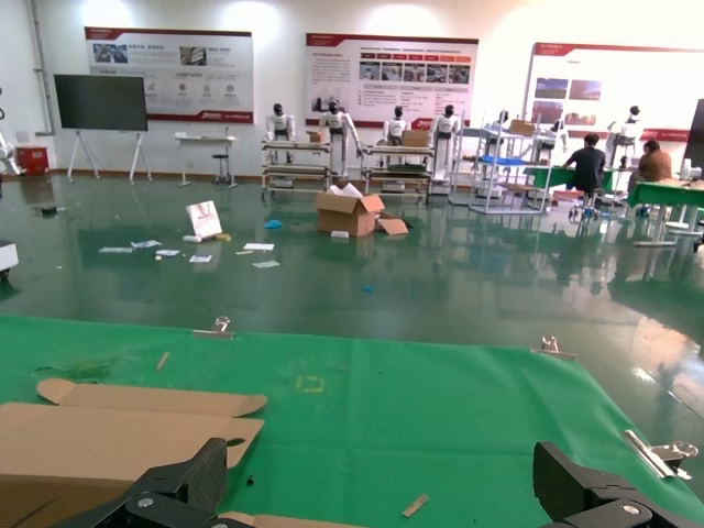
check: width of the box at x=341, y=213 < 0.21m? (Y/N)
=> N
Longest side of the box at x=341, y=213 — how long?
=> 0.58m
Tell me how far into the scene the box at x=341, y=213 sits, measured from the camera.
=> 4.28m
